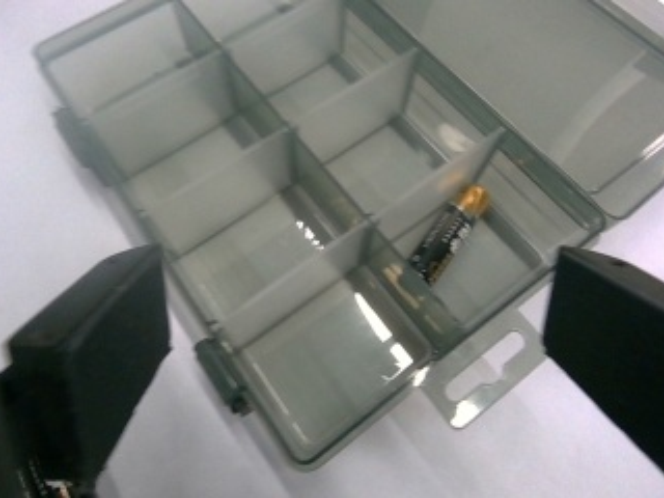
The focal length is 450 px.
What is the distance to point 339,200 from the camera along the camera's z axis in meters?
0.167

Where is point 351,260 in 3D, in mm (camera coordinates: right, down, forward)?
(7, 4, 176)

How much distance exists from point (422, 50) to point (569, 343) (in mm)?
138

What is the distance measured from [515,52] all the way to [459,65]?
3.0 centimetres

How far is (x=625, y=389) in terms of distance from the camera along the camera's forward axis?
0.248ft

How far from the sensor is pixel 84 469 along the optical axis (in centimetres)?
6.1

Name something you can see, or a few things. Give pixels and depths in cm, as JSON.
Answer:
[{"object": "single battery", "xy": [449, 235], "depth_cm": 18.2}, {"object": "thin dividers", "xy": [341, 98], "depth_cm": 17.5}]

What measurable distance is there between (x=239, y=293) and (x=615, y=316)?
5.44 inches

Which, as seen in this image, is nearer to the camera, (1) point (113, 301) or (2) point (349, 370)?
(1) point (113, 301)

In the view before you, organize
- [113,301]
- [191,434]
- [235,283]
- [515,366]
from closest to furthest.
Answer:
[113,301] < [515,366] < [191,434] < [235,283]

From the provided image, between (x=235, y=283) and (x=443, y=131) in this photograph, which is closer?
(x=235, y=283)

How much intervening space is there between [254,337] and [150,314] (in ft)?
0.306

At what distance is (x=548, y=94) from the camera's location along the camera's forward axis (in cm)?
22.3

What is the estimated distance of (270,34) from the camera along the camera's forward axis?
190 mm

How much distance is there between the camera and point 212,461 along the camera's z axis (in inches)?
6.42

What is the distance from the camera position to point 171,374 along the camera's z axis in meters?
0.174

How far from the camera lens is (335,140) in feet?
0.646

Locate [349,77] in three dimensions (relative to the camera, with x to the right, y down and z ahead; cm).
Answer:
(0.9, -8.6, 22.6)
